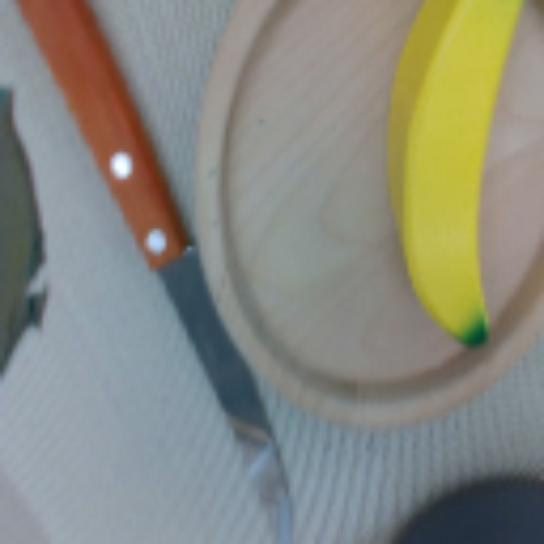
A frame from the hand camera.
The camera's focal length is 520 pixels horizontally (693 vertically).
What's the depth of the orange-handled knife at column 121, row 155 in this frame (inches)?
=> Approx. 6.9 in
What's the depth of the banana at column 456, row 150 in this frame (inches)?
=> Approx. 5.9 in
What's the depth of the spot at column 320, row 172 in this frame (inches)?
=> Approx. 6.9 in
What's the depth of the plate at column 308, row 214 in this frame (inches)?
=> Approx. 7.0 in
